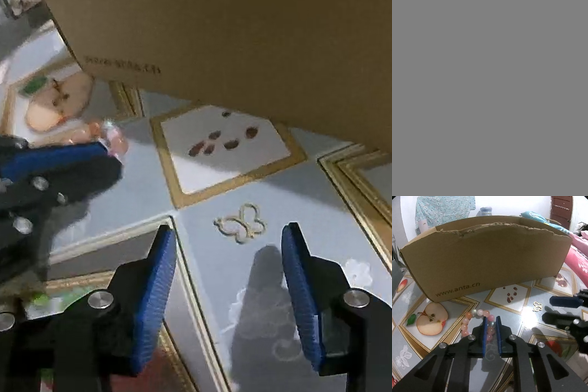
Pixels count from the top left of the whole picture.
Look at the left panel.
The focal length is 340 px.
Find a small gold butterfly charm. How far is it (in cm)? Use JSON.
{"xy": [243, 223], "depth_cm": 14.3}
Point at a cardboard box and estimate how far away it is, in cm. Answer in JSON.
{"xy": [334, 22], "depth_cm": 11.1}
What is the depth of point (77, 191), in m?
0.145
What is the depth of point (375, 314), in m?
0.068
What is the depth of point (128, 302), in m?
0.077
